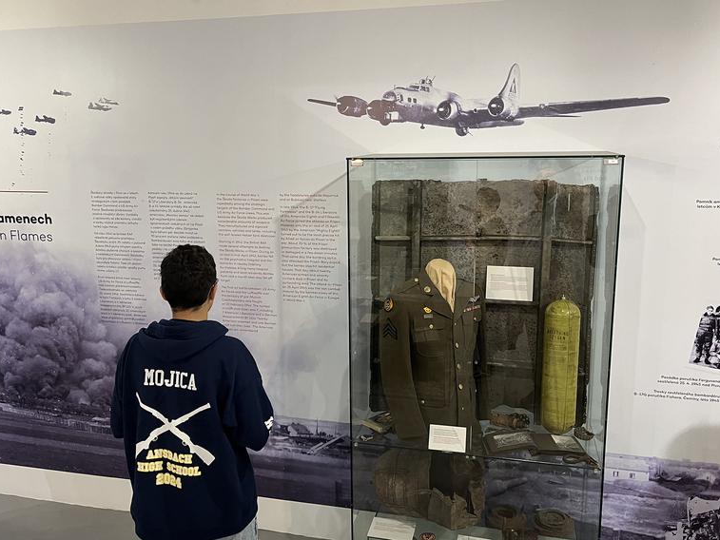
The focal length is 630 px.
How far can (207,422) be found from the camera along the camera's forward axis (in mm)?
2035

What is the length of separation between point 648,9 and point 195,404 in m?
2.37

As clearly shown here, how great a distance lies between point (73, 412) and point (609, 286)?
3.03 metres

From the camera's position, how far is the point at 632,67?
2.71 m

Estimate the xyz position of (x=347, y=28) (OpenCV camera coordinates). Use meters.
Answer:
(-0.06, -1.12, 2.95)

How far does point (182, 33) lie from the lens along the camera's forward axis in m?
3.14

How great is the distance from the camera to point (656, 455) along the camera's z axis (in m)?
2.99

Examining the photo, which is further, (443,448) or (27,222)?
(27,222)

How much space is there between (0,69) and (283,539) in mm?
2994

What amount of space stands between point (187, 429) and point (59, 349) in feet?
6.56

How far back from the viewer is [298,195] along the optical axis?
317 centimetres

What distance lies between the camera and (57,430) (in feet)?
12.3

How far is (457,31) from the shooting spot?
2.83 meters

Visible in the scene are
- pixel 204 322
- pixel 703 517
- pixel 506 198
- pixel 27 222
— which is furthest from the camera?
pixel 27 222

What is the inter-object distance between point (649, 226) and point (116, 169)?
267 cm

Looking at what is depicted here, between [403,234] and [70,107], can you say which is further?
[70,107]

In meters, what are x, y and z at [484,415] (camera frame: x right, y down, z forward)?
(0.51, 0.60, 2.63)

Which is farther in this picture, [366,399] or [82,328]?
[82,328]

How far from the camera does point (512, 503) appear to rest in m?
2.70

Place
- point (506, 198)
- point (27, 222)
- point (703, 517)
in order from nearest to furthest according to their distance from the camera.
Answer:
point (506, 198), point (703, 517), point (27, 222)

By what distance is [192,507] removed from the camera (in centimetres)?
208

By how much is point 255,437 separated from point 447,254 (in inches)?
41.3

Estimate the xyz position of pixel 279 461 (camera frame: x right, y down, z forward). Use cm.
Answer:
(-44, 105, 344)
